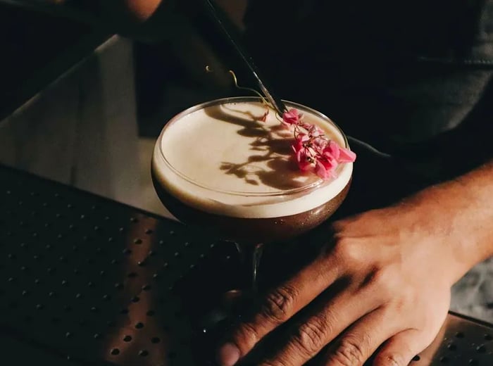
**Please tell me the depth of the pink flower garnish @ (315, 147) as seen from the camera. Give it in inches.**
16.9 inches

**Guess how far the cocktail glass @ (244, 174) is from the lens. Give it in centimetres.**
42.4 centimetres

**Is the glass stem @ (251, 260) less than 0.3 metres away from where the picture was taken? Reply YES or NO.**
NO

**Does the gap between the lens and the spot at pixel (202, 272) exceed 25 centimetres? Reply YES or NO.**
YES

